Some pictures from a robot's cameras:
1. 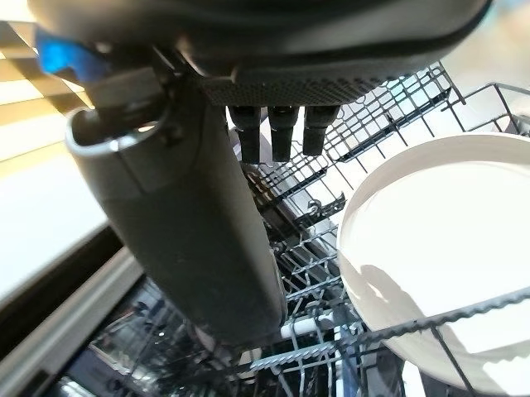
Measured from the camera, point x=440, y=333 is one hundred sixty-seven millimetres away.
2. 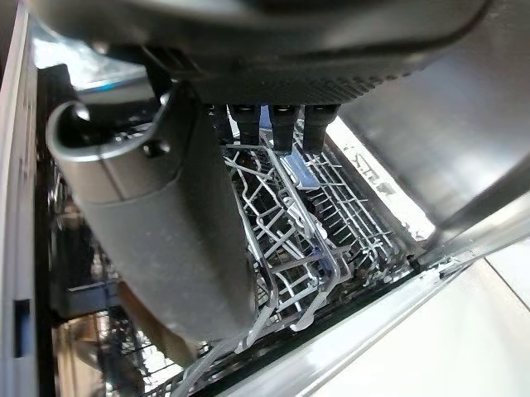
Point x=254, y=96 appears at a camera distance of seventy millimetres.
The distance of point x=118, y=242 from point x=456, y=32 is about seventy-six millimetres.
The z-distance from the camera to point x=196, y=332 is eighty millimetres.
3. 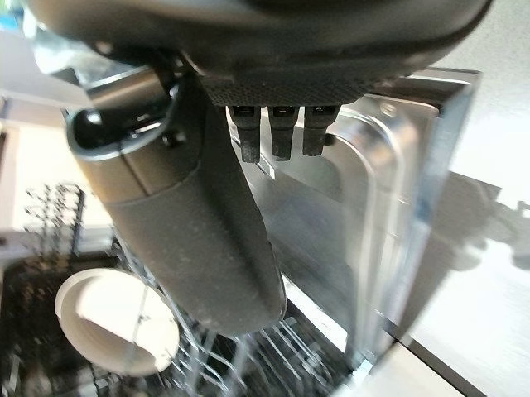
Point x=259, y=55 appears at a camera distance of forty-eight millimetres.
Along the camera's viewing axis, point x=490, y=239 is four hundred sixty-nine millimetres out.
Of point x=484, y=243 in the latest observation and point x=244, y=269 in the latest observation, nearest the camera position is point x=244, y=269 in the latest observation.
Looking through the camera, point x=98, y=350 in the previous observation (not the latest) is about one hundred sixty-eight millimetres away.
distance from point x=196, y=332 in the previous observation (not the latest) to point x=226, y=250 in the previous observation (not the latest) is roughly thirty-four millimetres
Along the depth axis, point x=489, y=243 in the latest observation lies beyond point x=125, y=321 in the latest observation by eighty-one millimetres.
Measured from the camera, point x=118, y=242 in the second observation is fifty-one millimetres away.
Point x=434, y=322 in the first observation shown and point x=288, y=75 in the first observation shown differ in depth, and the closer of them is point x=288, y=75 in the first observation shown.
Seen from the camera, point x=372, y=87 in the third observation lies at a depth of sixty-seven millimetres.
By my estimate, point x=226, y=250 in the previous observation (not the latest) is sixty-seven millimetres from the camera.
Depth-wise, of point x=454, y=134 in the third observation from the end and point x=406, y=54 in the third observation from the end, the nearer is point x=406, y=54 in the third observation from the end.
